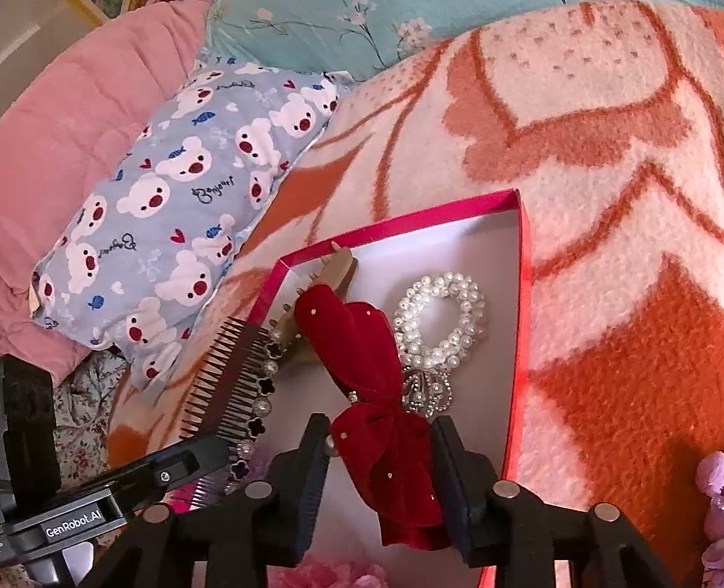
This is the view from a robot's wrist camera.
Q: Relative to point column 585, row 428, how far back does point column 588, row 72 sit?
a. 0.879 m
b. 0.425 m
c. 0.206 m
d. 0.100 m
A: d. 0.100 m
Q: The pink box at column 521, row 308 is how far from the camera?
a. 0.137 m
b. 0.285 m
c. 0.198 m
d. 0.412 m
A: a. 0.137 m
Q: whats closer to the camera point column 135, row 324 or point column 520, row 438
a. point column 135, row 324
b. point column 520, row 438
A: b. point column 520, row 438
